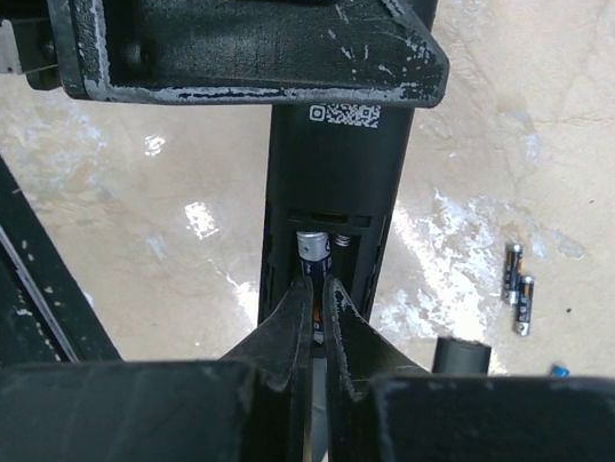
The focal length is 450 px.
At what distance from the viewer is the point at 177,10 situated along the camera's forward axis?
3.90 inches

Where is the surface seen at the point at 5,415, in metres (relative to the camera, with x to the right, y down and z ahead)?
(-0.022, 0.013, 0.033)

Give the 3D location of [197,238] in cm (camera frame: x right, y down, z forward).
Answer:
(-8.3, 0.6, 34.2)

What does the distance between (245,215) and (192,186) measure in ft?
0.15

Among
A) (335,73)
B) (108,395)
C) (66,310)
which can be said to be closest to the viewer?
(108,395)

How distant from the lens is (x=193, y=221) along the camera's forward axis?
34.2 cm

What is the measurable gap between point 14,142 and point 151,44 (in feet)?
1.05

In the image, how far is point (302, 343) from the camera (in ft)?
0.29

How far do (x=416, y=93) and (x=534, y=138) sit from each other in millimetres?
253

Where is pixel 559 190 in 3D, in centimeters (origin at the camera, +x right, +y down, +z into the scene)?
(18.3, -2.9, 31.8)

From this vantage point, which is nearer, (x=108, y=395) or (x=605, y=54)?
(x=108, y=395)

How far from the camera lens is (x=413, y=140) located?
1.074 ft

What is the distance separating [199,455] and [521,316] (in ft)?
1.07

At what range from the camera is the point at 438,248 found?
0.33 meters

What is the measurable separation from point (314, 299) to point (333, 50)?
6.9cm

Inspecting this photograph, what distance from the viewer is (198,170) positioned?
0.34 meters

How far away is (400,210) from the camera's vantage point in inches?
12.92

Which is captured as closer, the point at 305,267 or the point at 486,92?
the point at 305,267

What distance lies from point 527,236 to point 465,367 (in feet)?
0.34

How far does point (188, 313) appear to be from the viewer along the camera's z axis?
0.34 metres

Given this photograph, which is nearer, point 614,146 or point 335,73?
point 335,73

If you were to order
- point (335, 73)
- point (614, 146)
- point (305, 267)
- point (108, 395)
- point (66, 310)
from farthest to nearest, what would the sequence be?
1. point (66, 310)
2. point (614, 146)
3. point (305, 267)
4. point (335, 73)
5. point (108, 395)

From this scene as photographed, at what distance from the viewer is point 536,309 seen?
0.32 metres
